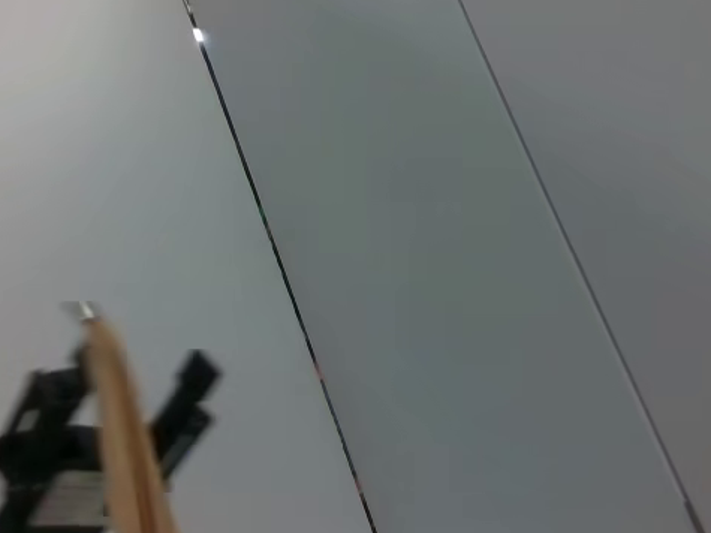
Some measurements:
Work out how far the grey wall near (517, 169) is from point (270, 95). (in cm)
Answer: 37.6
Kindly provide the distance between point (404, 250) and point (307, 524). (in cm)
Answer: 30.0
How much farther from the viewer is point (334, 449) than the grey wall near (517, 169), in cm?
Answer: 27.2
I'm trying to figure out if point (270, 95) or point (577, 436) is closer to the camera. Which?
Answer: point (577, 436)
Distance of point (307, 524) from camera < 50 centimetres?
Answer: no
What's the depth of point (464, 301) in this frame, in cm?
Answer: 74.8
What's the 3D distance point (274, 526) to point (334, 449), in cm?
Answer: 9.8
